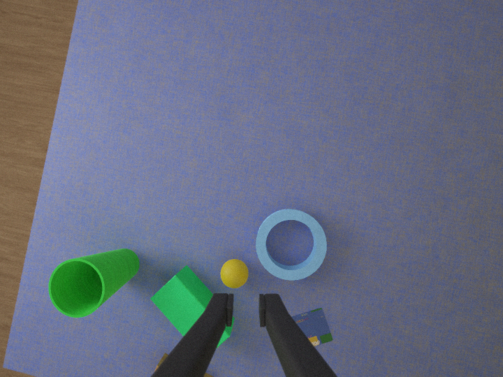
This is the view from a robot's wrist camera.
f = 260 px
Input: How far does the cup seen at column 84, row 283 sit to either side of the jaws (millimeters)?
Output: Left by 235 mm.
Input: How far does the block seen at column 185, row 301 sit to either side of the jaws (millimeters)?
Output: Left by 88 mm.
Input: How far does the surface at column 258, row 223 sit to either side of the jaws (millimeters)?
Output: Right by 18 mm.
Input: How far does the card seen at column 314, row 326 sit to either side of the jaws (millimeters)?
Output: Right by 106 mm.
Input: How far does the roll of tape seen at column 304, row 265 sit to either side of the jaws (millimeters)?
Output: Right by 87 mm.
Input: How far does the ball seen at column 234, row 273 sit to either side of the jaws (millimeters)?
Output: Left by 19 mm.
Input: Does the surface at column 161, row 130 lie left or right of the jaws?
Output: Left.
